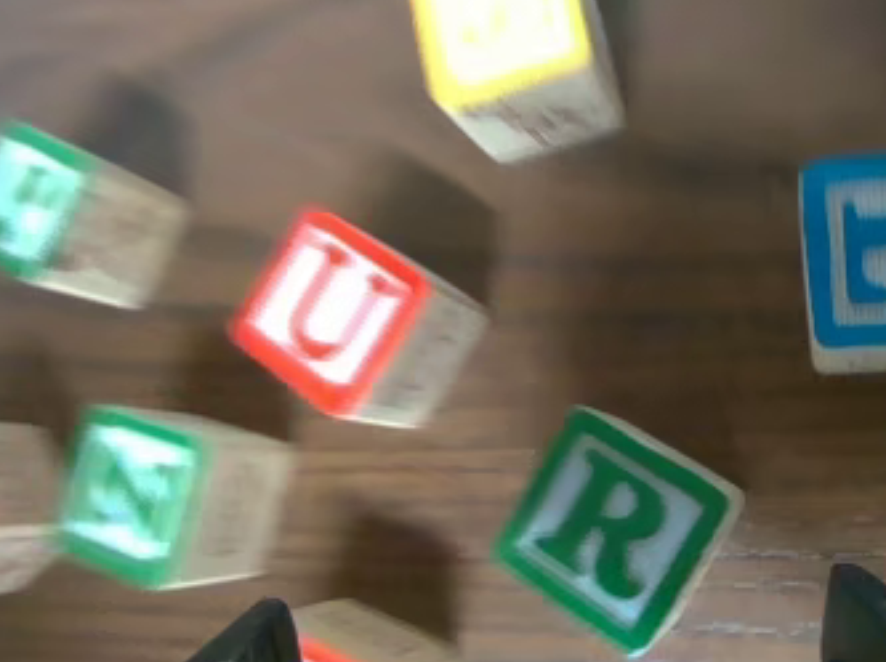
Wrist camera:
Q1. The green-lettered cube at pixel (629, 511) never gets reached by a sideways scan starting at the image centre if the scan goes which way, left or right? Return JSON.
A1. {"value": "left"}

Q2. If this photo were cropped to just its left half, would most of the green-lettered cube at pixel (629, 511) survive the crop? Return JSON.
A2. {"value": "no"}

